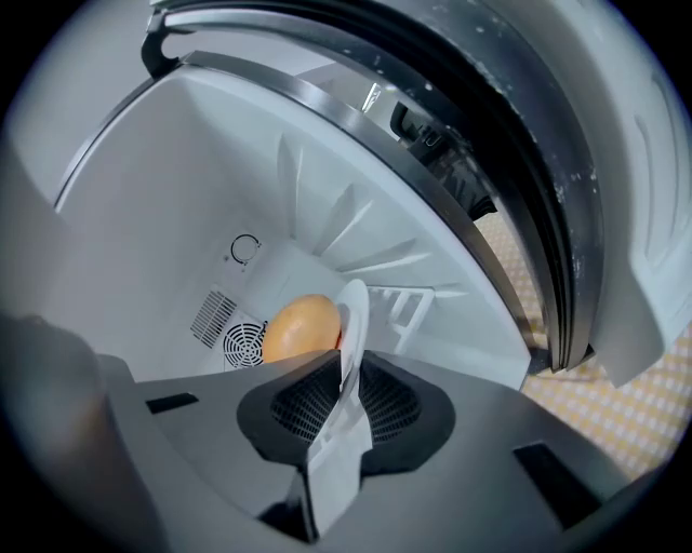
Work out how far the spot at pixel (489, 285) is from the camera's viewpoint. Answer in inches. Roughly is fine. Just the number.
3
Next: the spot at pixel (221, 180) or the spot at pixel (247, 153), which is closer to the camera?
spot at pixel (247, 153)
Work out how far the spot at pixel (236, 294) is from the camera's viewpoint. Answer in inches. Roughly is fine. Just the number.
9
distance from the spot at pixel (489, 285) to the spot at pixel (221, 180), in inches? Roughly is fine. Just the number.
10
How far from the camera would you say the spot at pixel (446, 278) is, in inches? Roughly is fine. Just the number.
4
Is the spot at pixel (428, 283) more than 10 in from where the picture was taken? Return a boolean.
False
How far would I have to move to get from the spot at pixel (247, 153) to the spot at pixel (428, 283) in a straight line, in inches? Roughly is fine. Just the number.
6
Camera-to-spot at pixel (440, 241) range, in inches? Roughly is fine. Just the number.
3
